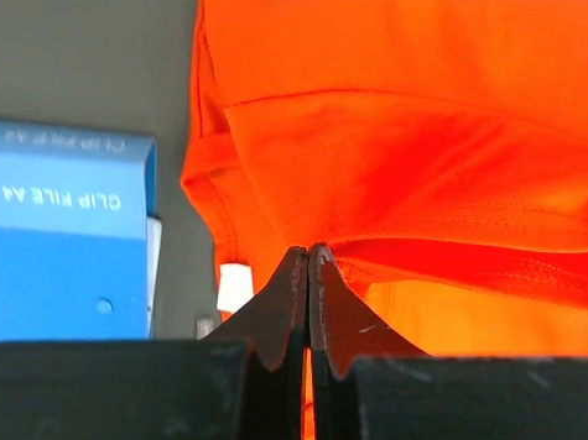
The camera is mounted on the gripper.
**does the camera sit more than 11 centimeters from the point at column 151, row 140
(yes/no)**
Yes.

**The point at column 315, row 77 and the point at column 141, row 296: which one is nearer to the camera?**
The point at column 315, row 77 is in front.

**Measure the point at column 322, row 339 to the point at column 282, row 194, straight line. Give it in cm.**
About 13.4 centimeters apart.

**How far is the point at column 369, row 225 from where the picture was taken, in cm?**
Around 20.2 centimeters.

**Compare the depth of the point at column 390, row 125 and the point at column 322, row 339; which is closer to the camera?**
It's the point at column 322, row 339.

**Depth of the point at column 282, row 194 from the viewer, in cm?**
About 21.0 centimeters.

